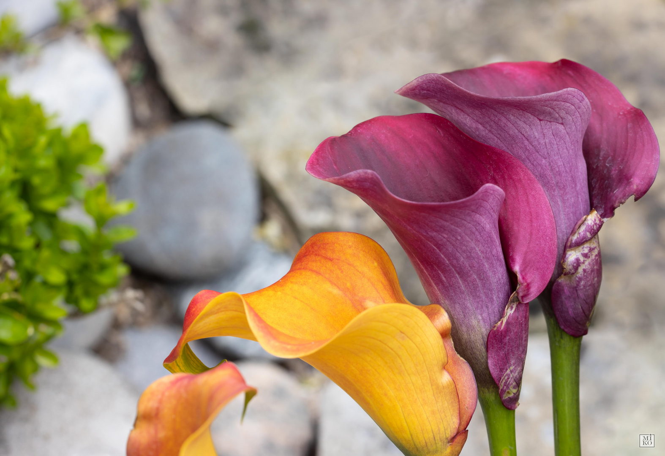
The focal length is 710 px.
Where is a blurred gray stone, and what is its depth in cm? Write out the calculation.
Position in the image: (189, 202)
Edge pixels: (175, 278), (203, 120)
Apparent span = √((203 − 175)² + (278 − 120)²) = 160 px
True span ≈ 10.7 cm
Depth = focal length × true span / apparent span = 710 × 10.7 / 160 = 47.5 cm
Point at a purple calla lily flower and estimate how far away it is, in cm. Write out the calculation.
Position in the image: (458, 226)
Edge pixels: (386, 118), (516, 405)
Apparent span = √((516 − 386)² + (405 − 118)²) = 315 px
True span ≈ 8.5 cm
Depth = focal length × true span / apparent span = 710 × 8.5 / 315 = 19.2 cm
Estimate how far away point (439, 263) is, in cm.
19.2
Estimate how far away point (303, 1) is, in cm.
52.4
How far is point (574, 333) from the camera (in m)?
0.197
